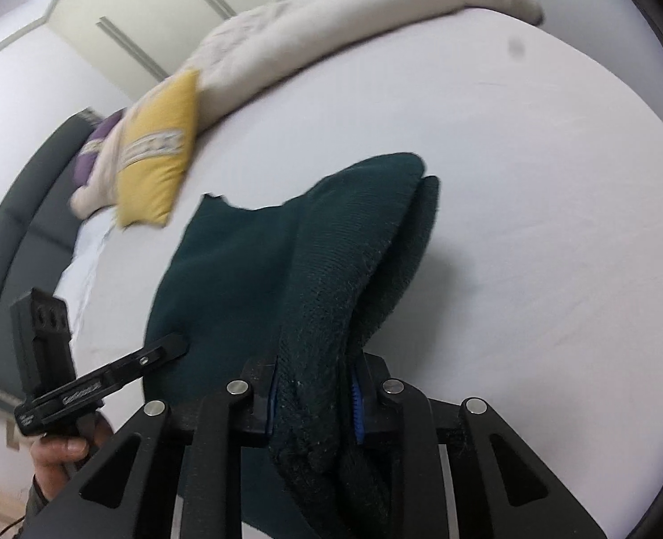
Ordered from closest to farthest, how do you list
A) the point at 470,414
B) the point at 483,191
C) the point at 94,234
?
1. the point at 470,414
2. the point at 483,191
3. the point at 94,234

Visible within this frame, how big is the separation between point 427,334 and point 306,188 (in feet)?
0.741

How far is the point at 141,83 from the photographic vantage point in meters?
1.569

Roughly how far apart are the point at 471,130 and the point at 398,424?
28.7 cm

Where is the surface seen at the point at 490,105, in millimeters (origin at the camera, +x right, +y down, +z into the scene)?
(189, -188, 241)

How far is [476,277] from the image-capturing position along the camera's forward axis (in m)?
0.189

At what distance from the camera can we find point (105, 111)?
1466mm

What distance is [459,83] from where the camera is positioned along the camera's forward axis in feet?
0.907

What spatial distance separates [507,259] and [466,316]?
0.180 ft

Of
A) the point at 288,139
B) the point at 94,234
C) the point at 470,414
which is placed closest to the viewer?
the point at 470,414

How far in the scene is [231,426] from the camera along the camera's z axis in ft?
0.208

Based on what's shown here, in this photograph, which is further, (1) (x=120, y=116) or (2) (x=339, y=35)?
(1) (x=120, y=116)

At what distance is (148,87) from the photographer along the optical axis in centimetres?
161.6

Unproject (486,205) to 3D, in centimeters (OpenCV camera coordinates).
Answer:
(13.4, -5.4, 20.5)

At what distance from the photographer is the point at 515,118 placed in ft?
0.717

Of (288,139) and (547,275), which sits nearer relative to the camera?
(547,275)

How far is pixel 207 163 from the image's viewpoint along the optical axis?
551mm

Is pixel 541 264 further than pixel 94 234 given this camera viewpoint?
No

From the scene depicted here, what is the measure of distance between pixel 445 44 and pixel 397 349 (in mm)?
493

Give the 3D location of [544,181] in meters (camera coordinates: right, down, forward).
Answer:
(0.189, -0.075, 0.180)

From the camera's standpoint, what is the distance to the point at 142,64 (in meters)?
1.409

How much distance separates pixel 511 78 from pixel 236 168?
47.6 cm

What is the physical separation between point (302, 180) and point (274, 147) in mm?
130
